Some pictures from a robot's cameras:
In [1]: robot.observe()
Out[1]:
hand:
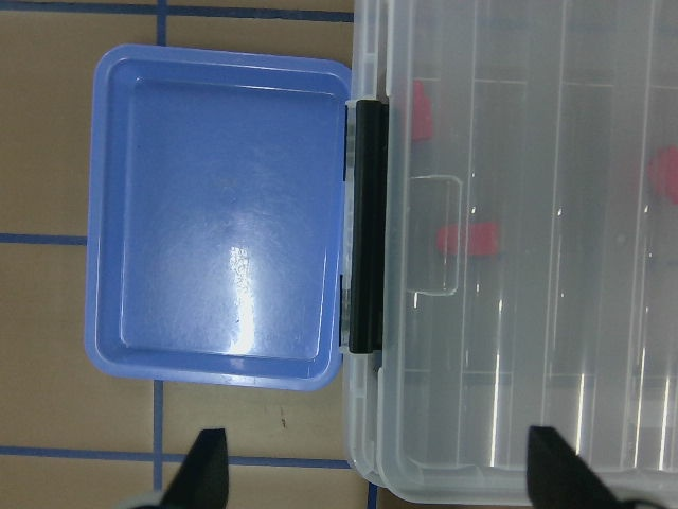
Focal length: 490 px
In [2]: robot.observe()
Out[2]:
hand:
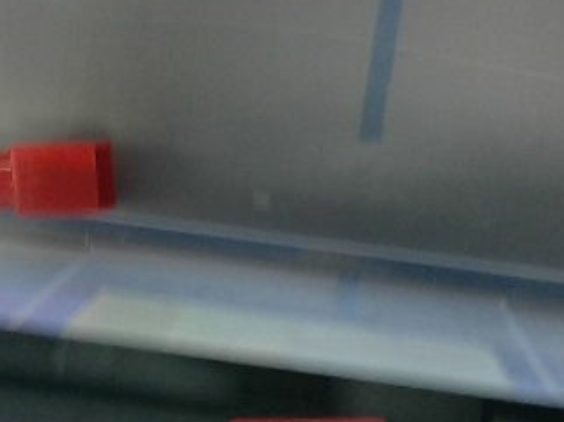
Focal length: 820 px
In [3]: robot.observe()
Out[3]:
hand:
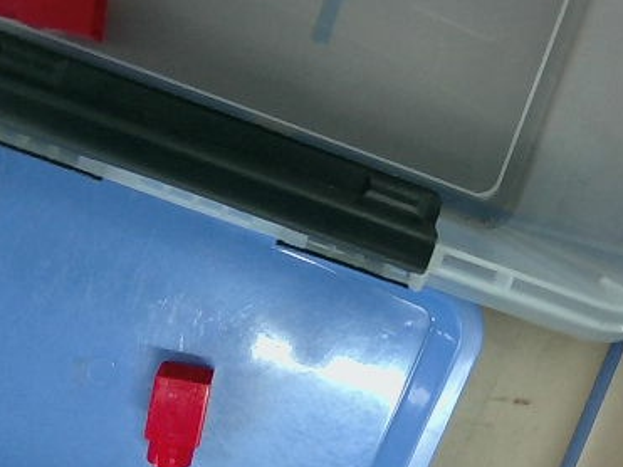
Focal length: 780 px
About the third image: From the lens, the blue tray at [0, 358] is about 45.2 centimeters away.
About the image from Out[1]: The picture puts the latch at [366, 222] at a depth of 34.0 centimeters.
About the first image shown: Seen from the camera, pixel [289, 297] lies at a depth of 52.0 centimeters.
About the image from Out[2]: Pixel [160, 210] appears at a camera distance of 37.8 centimeters.
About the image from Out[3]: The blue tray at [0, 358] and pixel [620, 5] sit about 41.4 centimeters from each other.
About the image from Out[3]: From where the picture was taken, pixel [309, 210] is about 28.0 centimeters away.
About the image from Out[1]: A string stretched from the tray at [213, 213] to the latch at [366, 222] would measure 23.1 centimeters.
